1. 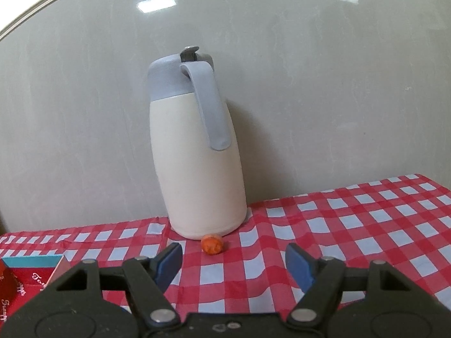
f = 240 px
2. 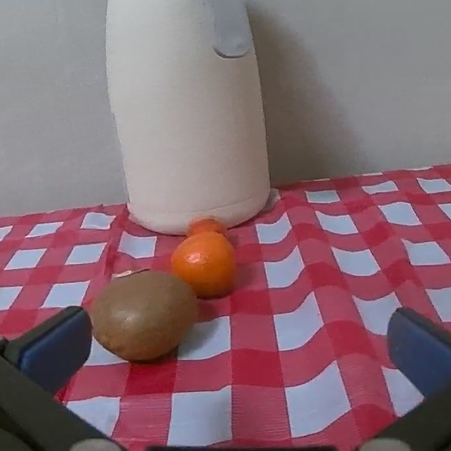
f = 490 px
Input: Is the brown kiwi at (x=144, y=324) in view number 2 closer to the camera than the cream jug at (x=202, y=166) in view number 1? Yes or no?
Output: yes
